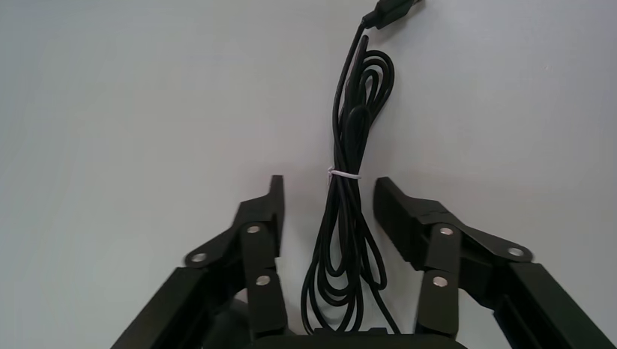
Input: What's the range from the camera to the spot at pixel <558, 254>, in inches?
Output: Somewhere near 5.7 inches.
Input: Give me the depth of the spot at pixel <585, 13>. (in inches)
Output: Estimated at 5.8 inches.
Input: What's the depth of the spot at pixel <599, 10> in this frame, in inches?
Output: The depth is 5.7 inches.
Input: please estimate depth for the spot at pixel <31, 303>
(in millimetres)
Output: 204 millimetres or so.
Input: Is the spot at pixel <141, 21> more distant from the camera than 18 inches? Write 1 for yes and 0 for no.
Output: 0
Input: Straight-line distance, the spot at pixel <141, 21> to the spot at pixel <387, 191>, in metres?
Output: About 0.177 metres apart.
